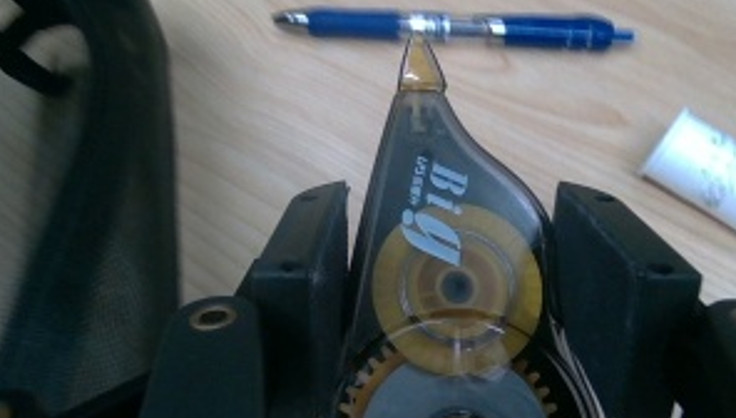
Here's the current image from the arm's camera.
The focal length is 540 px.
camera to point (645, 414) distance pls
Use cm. 7.6 cm.
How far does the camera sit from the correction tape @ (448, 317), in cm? 8.7 cm.
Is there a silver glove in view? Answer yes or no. No.
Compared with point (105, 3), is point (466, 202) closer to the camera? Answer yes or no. Yes.
